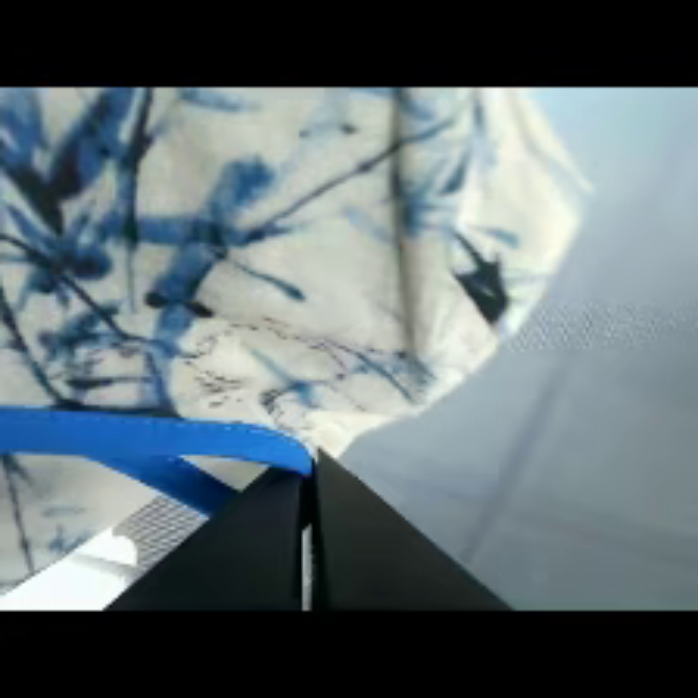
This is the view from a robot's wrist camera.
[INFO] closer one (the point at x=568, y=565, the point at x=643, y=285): The point at x=643, y=285
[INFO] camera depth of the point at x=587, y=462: 23.9 centimeters
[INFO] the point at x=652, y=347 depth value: 22.5 centimeters
